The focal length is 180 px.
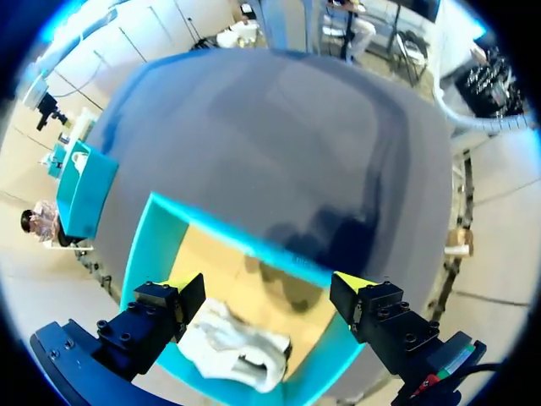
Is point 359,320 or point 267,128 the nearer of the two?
point 359,320

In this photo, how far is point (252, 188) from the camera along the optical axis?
36.5cm

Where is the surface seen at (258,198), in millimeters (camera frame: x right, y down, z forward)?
(-21, -18, 359)

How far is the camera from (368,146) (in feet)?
1.152

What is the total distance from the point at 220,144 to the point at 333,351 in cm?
48.4

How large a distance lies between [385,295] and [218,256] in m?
0.326

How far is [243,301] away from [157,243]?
0.201m

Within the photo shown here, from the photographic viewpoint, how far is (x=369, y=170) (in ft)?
1.116

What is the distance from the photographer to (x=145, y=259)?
25.7 cm

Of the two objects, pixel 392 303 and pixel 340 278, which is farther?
pixel 340 278

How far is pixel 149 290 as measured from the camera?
6.5 centimetres

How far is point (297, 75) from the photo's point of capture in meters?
0.423

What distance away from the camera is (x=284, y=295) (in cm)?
31.1

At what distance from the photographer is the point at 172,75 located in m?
0.527

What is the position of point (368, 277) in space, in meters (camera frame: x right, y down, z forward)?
(0.200, 0.141, 0.297)

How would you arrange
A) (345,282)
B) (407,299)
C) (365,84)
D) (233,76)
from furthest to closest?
(233,76), (365,84), (407,299), (345,282)

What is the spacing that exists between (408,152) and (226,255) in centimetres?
49.6

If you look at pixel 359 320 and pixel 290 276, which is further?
pixel 290 276

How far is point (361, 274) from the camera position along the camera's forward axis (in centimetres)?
30.1

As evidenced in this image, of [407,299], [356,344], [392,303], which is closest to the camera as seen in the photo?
[392,303]

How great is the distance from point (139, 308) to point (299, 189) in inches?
12.99

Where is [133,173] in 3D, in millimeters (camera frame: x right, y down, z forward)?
(-422, -103, 432)

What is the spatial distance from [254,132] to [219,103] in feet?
0.541
